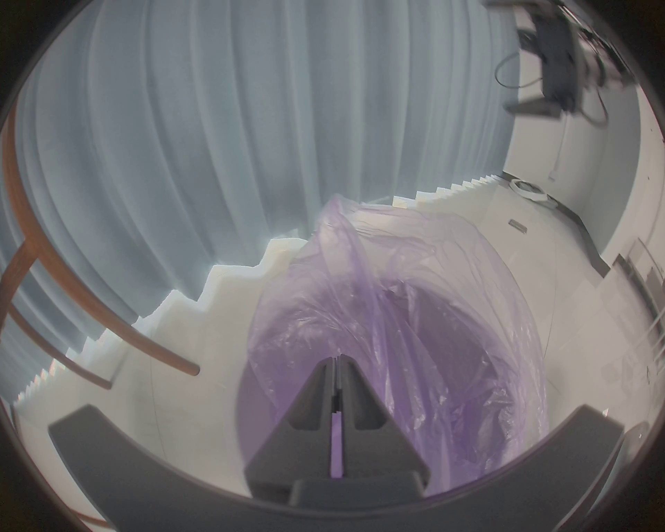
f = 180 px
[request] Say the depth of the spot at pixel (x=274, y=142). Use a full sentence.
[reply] The camera sees the spot at pixel (x=274, y=142) at a depth of 36.6 cm.
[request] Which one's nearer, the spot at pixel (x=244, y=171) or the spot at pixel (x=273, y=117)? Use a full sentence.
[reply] When the spot at pixel (x=244, y=171) and the spot at pixel (x=273, y=117) are compared by distance to the camera, the closer is the spot at pixel (x=273, y=117).
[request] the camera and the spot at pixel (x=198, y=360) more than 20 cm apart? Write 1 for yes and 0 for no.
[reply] 1
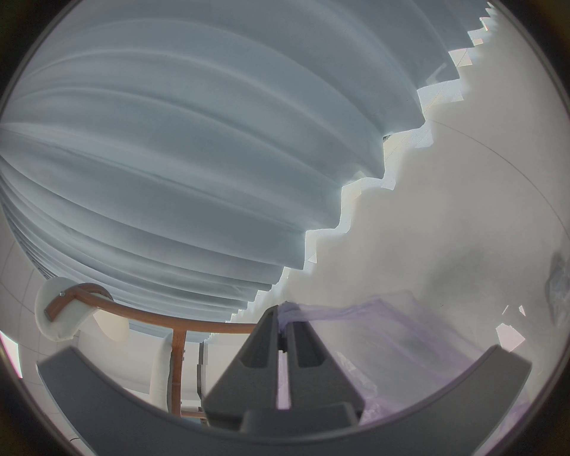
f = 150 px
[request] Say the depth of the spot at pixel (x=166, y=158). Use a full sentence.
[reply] The camera sees the spot at pixel (x=166, y=158) at a depth of 24.2 cm.
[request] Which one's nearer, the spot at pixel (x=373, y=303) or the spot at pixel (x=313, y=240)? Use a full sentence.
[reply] When the spot at pixel (x=373, y=303) and the spot at pixel (x=313, y=240) are compared by distance to the camera, the closer is the spot at pixel (x=373, y=303).
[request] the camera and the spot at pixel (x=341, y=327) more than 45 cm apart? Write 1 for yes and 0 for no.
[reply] 0
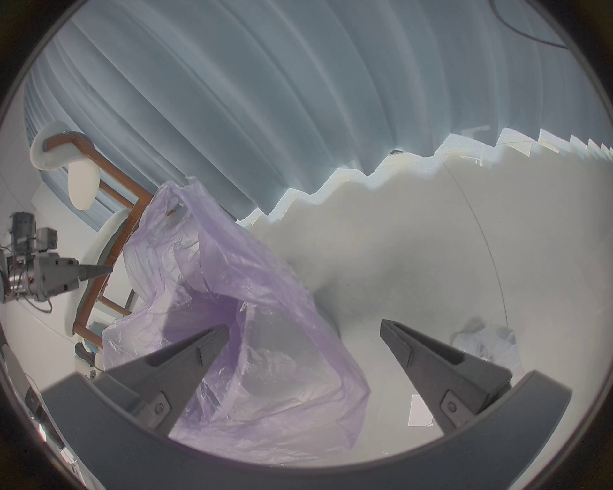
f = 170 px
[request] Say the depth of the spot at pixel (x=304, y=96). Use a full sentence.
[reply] The camera sees the spot at pixel (x=304, y=96) at a depth of 33.6 cm.
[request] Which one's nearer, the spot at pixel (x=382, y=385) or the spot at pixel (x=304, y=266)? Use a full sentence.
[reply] When the spot at pixel (x=382, y=385) and the spot at pixel (x=304, y=266) are compared by distance to the camera, the closer is the spot at pixel (x=382, y=385).
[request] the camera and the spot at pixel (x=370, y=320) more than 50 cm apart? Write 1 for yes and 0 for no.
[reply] 0
